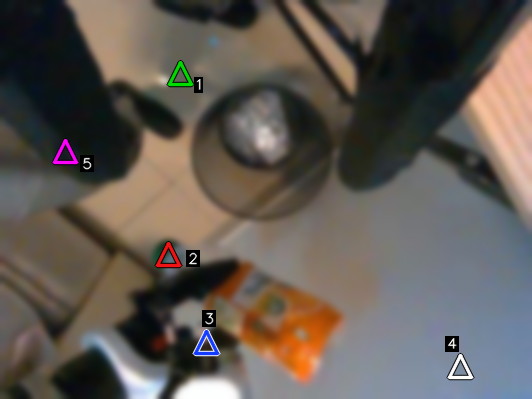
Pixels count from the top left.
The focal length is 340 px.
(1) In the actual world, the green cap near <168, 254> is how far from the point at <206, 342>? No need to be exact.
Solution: about 141 millimetres
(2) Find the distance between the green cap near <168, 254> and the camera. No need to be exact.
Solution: about 291 millimetres
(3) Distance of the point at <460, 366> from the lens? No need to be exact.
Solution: about 284 millimetres
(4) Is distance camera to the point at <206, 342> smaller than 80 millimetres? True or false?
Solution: false
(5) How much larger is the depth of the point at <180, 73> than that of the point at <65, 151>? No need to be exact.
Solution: about 716 millimetres
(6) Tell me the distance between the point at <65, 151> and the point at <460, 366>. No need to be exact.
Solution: about 333 millimetres
